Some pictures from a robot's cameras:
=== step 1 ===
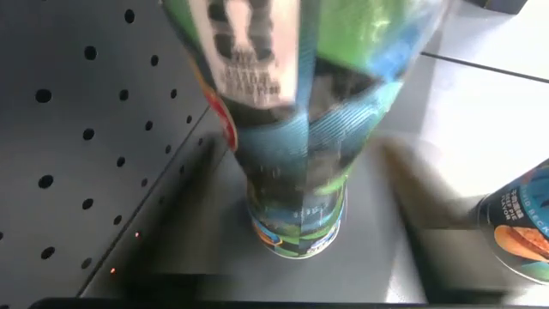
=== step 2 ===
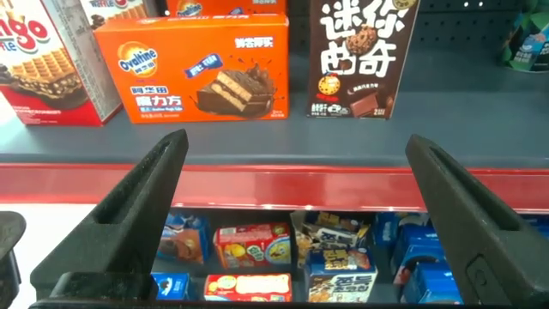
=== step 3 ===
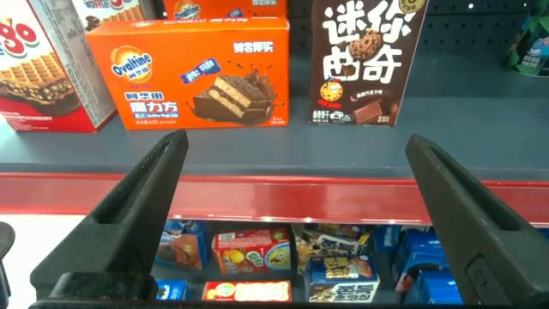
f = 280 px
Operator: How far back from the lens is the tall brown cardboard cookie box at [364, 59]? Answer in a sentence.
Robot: The camera's distance to the tall brown cardboard cookie box at [364, 59] comes out to 10.9 in.
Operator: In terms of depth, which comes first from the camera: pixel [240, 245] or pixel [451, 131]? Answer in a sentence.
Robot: In this photo, of pixel [240, 245] and pixel [451, 131], the one closer to the camera is pixel [451, 131].
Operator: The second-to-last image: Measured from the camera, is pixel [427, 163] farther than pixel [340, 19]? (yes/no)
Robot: No
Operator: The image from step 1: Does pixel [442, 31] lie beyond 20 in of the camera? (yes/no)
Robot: No
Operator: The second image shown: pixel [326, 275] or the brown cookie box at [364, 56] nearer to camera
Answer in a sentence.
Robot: Measured from the camera, the closer of pixel [326, 275] and the brown cookie box at [364, 56] is the brown cookie box at [364, 56].
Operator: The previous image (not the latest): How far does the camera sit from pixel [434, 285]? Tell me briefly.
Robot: The camera's distance to pixel [434, 285] comes out to 17.9 in.
